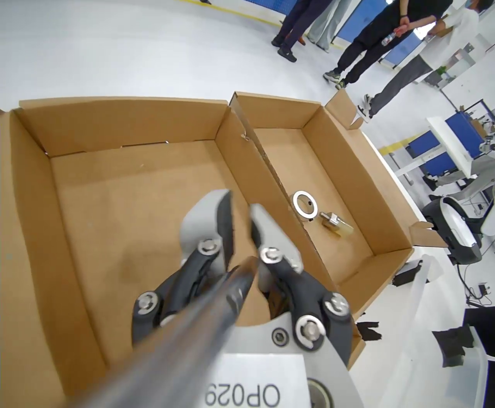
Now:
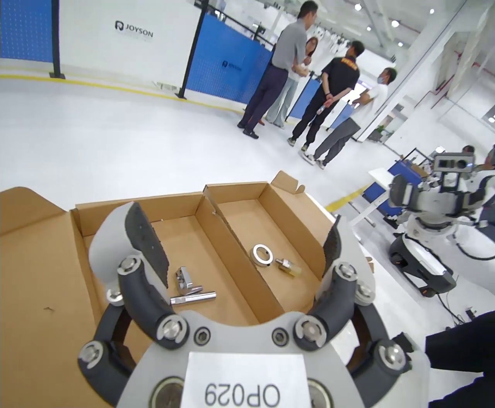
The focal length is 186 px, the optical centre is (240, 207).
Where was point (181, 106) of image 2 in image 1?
[204, 12]
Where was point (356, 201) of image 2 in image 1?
[397, 154]
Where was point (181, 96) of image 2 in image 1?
[206, 1]
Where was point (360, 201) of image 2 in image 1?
[401, 154]
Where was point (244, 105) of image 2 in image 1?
[282, 16]
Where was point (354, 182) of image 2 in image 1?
[400, 130]
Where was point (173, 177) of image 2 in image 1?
hidden
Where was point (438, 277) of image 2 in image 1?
[466, 248]
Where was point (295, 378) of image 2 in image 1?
on the gripper
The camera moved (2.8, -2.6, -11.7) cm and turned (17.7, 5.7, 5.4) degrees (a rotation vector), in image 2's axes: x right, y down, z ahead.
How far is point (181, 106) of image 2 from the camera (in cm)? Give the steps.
Match in image 1: (204, 12)
Lens distortion: too large to triangulate
Depth by eye ≈ 241.8 cm
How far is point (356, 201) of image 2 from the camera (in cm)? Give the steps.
Match in image 1: (397, 154)
Lens distortion: too large to triangulate
Depth by eye ≈ 280.3 cm
